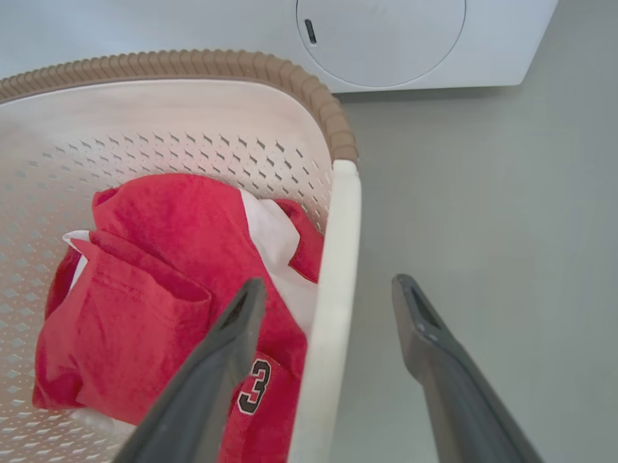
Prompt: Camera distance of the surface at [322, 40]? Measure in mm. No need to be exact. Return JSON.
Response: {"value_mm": 256}

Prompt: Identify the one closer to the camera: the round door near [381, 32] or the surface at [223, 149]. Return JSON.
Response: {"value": "surface at [223, 149]"}

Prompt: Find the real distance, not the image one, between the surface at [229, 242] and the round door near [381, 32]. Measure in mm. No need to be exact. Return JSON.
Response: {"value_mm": 190}

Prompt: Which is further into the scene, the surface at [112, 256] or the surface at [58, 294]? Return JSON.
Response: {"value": "surface at [58, 294]"}

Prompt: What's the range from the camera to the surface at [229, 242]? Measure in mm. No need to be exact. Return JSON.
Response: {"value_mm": 213}

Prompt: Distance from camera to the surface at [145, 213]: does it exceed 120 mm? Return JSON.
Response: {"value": true}

